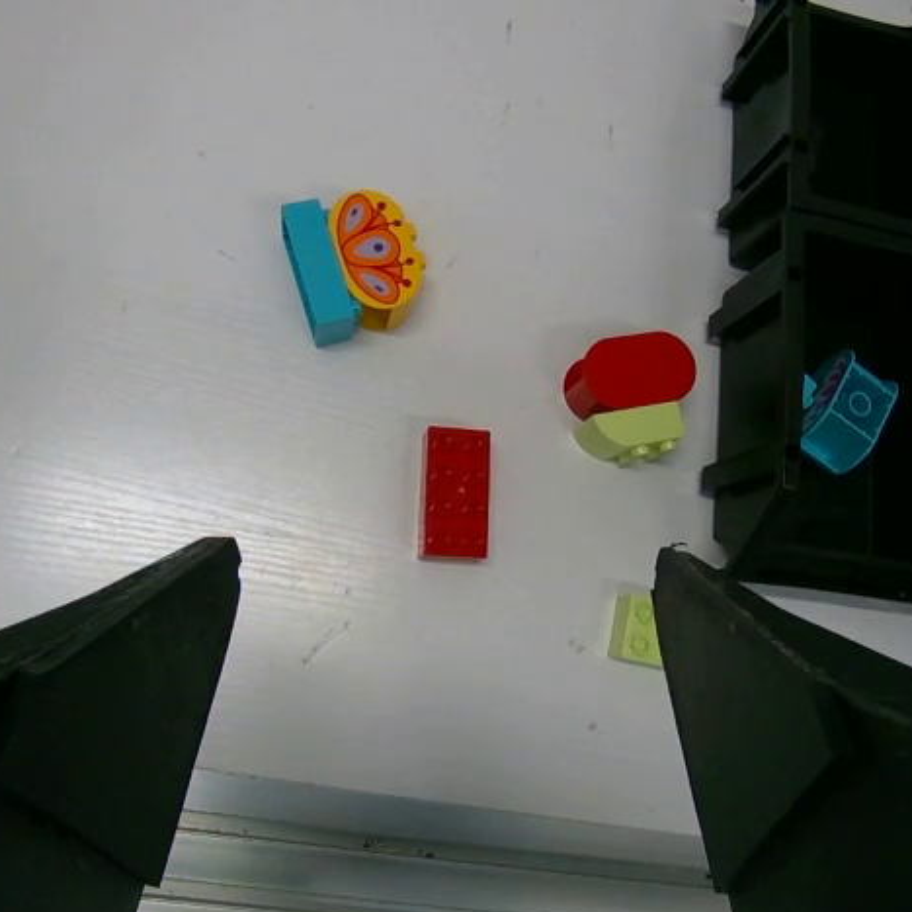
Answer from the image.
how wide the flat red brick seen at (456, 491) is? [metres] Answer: Just about 0.032 m.
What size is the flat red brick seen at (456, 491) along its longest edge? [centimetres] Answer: I'd guess 6.4 cm.
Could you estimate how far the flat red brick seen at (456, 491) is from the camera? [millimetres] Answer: It's about 371 mm away.
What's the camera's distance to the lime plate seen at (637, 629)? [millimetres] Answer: The camera is 382 mm from the lime plate seen at (637, 629).
